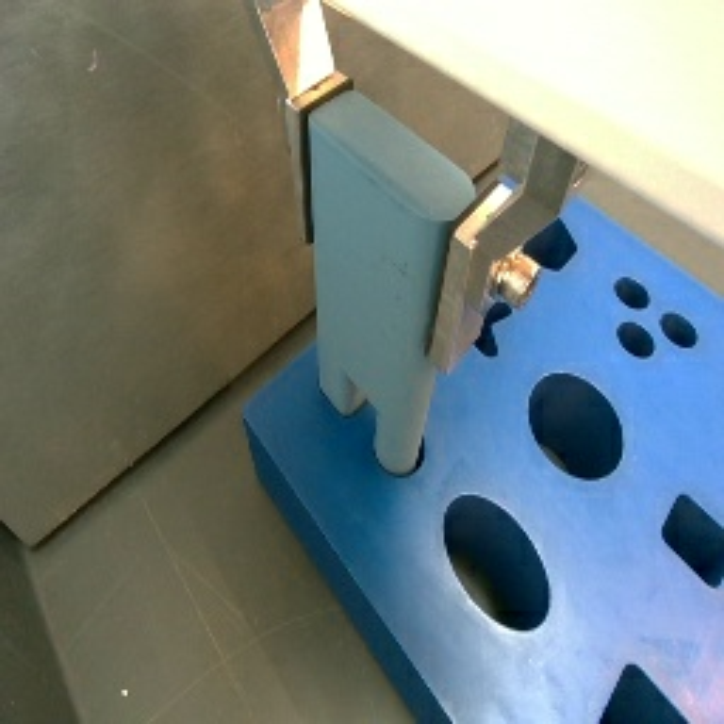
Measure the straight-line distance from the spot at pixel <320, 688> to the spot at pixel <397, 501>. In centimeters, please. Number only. 7.5
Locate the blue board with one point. <335, 487>
